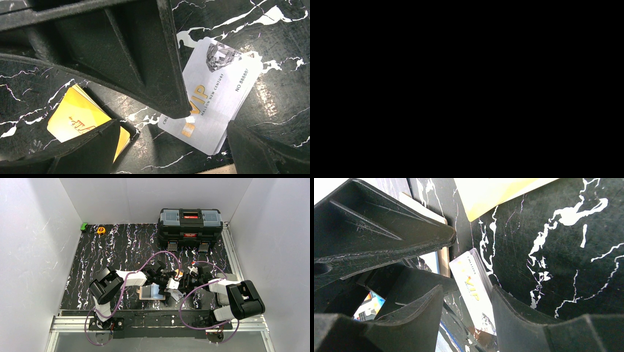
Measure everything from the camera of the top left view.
Operator: Left of the end effector or right of it, where's the silver VIP card seen at [221, 90]?
Robot: Right
Operator: Left of the end effector or right of it, where's the orange-yellow card seen at [76, 115]?
Robot: Left
Operator: Give the along-axis distance from the fingertip plane to the orange-yellow card seen at [76, 115].
Robot: Approximately 2.6 cm
Operator: What's the depth of the silver VIP card seen at [221, 90] in this frame?
Robot: Approximately 15.1 cm
